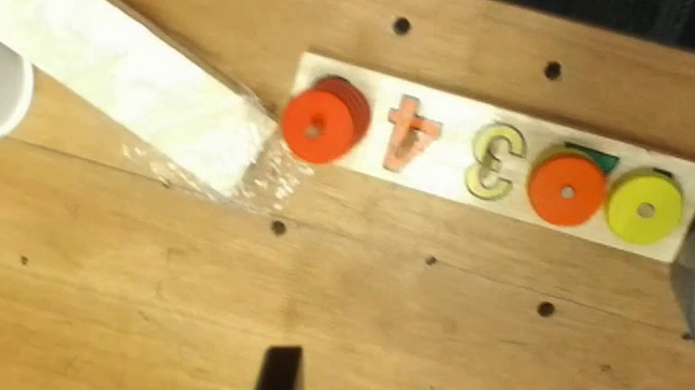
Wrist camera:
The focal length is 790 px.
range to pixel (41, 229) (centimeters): 48.8
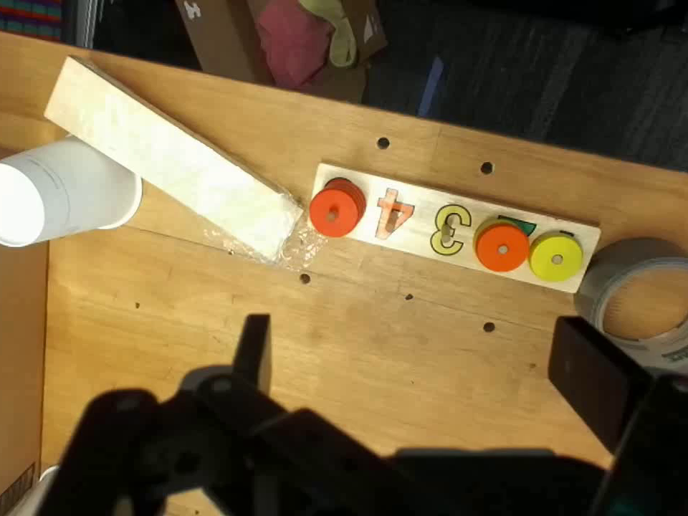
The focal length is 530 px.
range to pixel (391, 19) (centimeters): 128.8
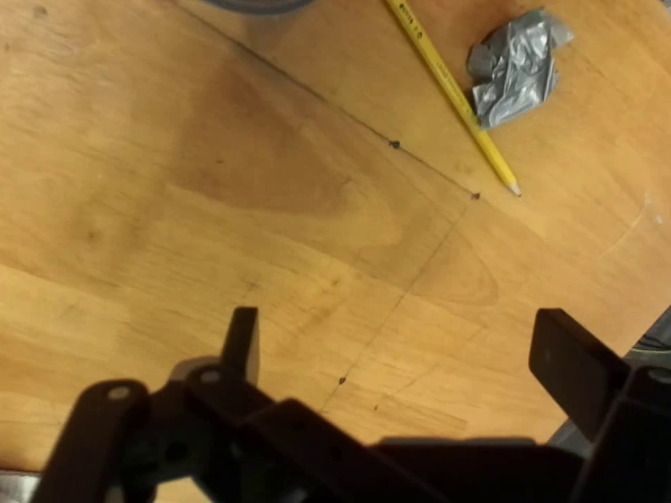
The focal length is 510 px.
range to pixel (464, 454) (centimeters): 9.6
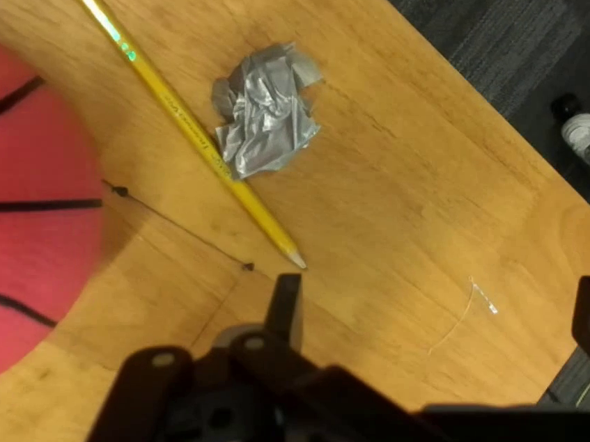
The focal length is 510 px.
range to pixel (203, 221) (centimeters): 24.1
